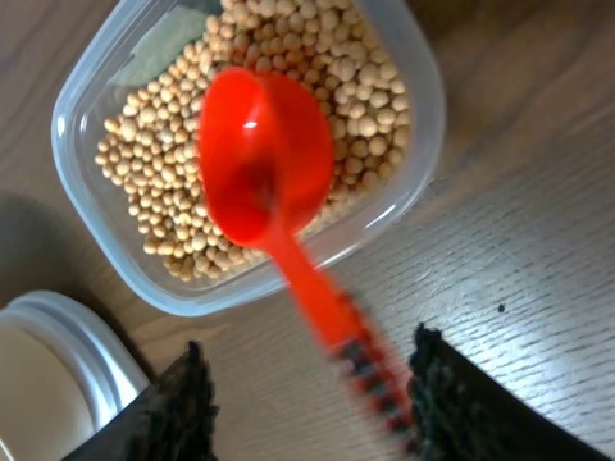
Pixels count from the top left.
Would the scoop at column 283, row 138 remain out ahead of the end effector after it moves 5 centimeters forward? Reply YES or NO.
YES

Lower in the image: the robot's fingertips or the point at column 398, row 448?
the point at column 398, row 448

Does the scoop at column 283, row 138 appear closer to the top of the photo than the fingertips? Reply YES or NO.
YES

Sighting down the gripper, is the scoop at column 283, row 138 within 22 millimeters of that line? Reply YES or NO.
NO

